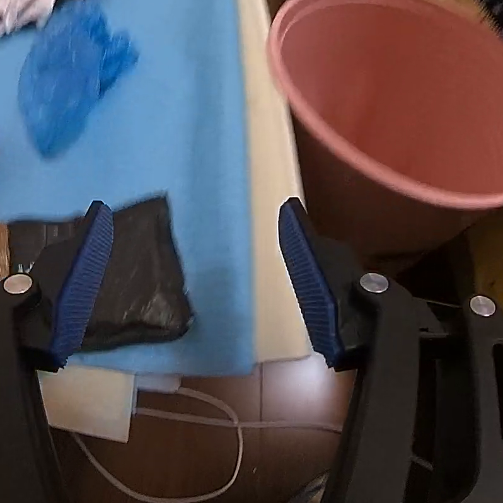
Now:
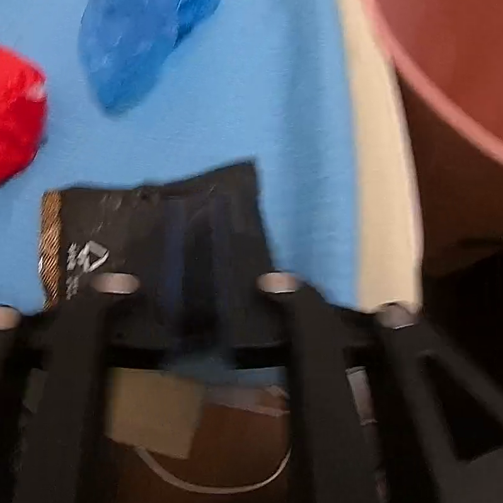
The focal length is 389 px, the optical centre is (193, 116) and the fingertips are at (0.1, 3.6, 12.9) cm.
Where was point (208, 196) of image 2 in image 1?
[128, 224]
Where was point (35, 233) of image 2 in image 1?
out of view
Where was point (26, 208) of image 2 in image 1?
out of view
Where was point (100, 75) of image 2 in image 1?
[37, 127]
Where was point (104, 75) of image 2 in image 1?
[40, 126]
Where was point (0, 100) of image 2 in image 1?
out of view
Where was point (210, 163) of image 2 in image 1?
[130, 197]
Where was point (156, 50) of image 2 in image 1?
[82, 104]
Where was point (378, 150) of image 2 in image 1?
[270, 184]
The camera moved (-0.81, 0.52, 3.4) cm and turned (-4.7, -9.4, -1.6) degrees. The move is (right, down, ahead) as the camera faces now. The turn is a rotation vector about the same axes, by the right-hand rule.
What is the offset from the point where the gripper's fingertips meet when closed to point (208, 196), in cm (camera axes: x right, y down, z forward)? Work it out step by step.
In image 1: (128, 224)
Lens distortion: too large to triangulate
Estimated depth ≈ 13.9 cm
Right of the camera = (x - centre x) × depth / focal length = (208 - 193) × 13.9 / 389 = 0.5 cm
Down from the camera = (y - centre y) × depth / focal length = (196 - 116) × 13.9 / 389 = 2.9 cm
From the fingertips = (right, down, depth) - fingertips = (0.5, 2.9, 13.9) - (0.1, 3.6, 12.9) = (0.4, -0.7, 1.0) cm
Between the fingers? maybe
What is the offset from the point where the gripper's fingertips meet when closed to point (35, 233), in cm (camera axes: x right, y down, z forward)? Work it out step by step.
In image 1: out of view, so can't triangulate
Estimated depth ≈ 14.1 cm
Right of the camera ≈ -6.3 cm
Down from the camera ≈ 4.7 cm
From the fingertips = (right, down, depth) - fingertips = (-6.3, 4.7, 14.1) - (0.1, 3.6, 12.9) = (-6.4, 1.1, 1.2) cm
Between the fingers? no
